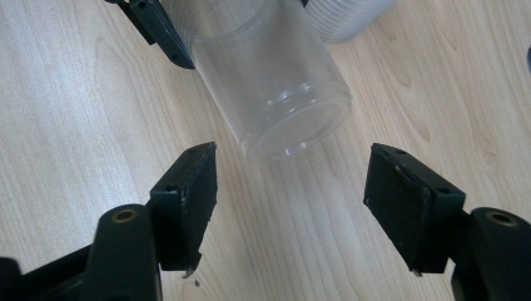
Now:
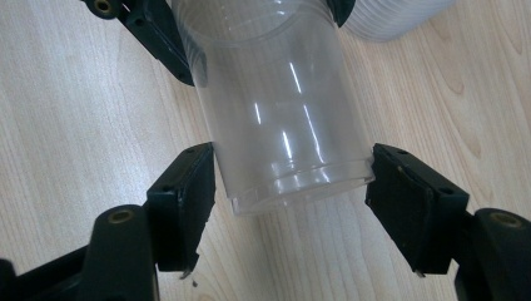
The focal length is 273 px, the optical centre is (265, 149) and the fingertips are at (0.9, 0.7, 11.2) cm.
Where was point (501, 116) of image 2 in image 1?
[444, 103]
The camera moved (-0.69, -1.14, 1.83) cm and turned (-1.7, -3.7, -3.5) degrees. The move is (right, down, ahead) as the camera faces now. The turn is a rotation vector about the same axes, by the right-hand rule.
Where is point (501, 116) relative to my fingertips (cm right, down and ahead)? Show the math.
Same point in image 1: (444, 103)
Lens distortion: small
Without the rotation = (444, 103) rotated by (1.7, 3.7, 3.5) degrees = (474, 104)
Shift in x = 474 - 501 = -27 px
Pixels from centre = 474 - 265 = 209 px
Depth = (focal length × move right - pixels from centre × move ahead) / shift = (273 × (-0.69) - 209 × 1.83) / (-27) = (-188.37 - 382.47) / (-27) = -570.84 / (-27) = 21.1 cm
Right of the camera ≈ 18.5 cm
Down from the camera ≈ -2.6 cm
Offset = (right, down, depth) - fingertips = (18.5, -2.6, 21.1) - (0.9, 0.7, 11.2) = (17.6, -3.3, 9.9) cm
Between the fingers? no
